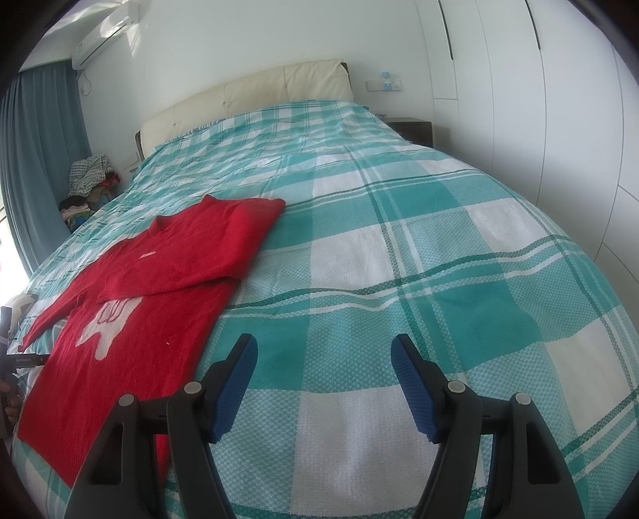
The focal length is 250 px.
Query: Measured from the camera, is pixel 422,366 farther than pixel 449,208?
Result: no
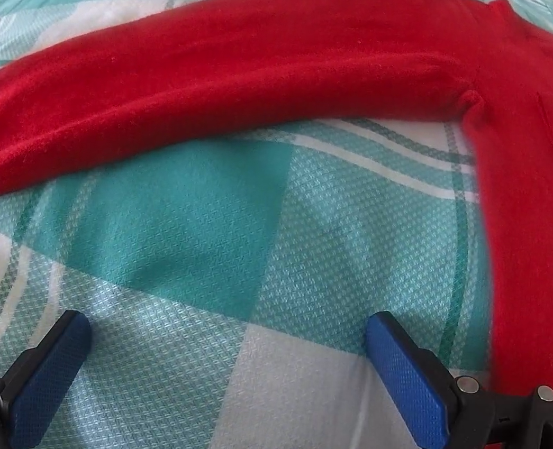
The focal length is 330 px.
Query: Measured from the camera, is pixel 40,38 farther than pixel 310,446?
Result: yes
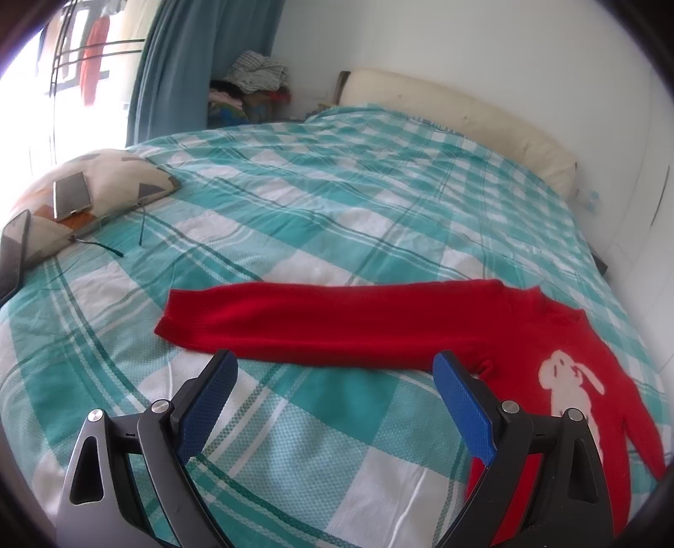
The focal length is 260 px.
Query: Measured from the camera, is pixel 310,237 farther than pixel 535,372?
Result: yes
